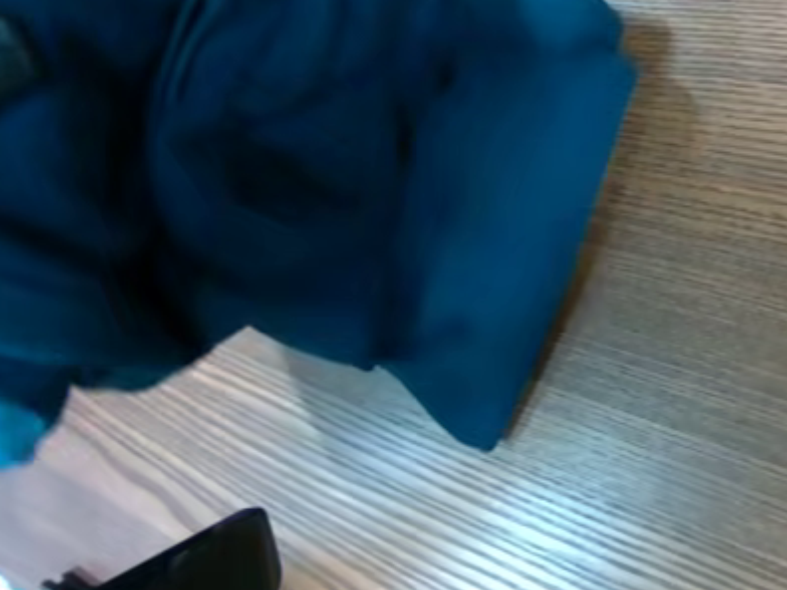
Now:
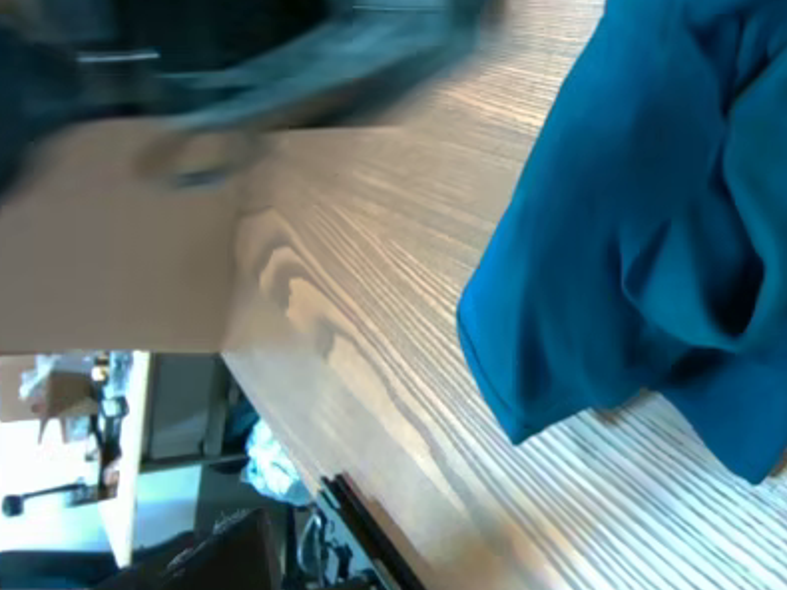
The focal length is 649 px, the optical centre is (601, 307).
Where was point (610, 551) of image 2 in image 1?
[381, 556]
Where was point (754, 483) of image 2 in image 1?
[489, 448]
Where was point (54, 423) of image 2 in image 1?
out of view
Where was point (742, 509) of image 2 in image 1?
[491, 475]
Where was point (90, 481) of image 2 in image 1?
out of view
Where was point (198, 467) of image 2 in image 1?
out of view
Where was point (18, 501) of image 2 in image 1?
out of view
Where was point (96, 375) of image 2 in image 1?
out of view
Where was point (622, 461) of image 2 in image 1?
[372, 462]
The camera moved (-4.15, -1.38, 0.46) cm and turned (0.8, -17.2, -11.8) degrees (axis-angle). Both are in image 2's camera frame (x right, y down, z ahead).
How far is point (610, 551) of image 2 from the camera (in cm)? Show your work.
Match in image 1: (381, 556)
Lens distortion: small
Without the rotation = (381, 556) rotated by (-0.8, 17.2, 11.8) degrees = (538, 522)
Parallax in x = 538 - 610 = -72 px
Pixels from centre = 538 - 601 = -63 px
Depth = (focal length * move right - pixels from centre * move ahead) / parallax = (649 * (-4.15) - (-63) * 0.46) / (-72) = (-2693.35 - (-28.98)) / (-72) = -2664.37 / (-72) = 37.0 cm
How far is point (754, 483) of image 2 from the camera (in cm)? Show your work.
Match in image 1: (489, 448)
Lens distortion: small
Without the rotation = (489, 448) rotated by (-0.8, 17.2, 11.8) degrees = (657, 450)
Parallax in x = 657 - 754 = -97 px
Pixels from centre = 657 - 601 = 56 px
Depth = (focal length * move right - pixels from centre * move ahead) / parallax = (649 * (-4.15) - 56 * 0.46) / (-97) = (-2693.35 - 25.76) / (-97) = -2719.11 / (-97) = 28.0 cm
